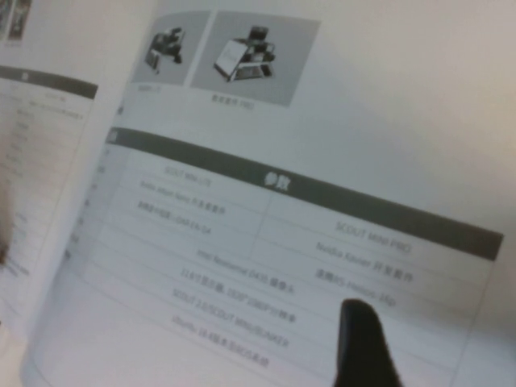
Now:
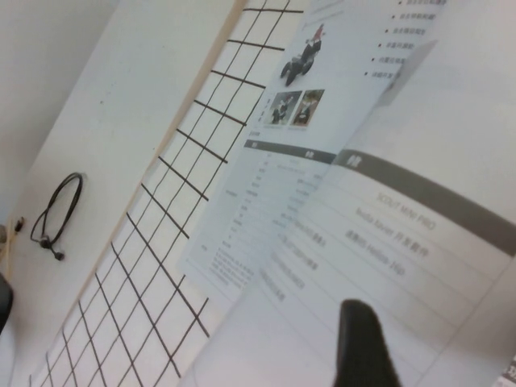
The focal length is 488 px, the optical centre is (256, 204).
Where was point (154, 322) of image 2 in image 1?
out of view
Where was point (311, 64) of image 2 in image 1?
out of view
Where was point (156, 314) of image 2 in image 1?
out of view
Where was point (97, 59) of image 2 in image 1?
out of view
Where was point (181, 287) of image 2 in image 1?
out of view
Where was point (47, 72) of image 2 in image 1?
out of view
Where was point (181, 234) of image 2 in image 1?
out of view
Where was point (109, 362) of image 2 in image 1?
out of view
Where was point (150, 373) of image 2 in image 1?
out of view
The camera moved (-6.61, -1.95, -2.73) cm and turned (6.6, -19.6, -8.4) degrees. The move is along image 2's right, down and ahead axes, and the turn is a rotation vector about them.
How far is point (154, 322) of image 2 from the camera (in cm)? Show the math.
Match in image 1: out of view, so can't triangulate
Estimated depth ~ 45.4 cm
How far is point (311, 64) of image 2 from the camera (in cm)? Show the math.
Match in image 1: out of view, so can't triangulate
Estimated depth ~ 40.9 cm
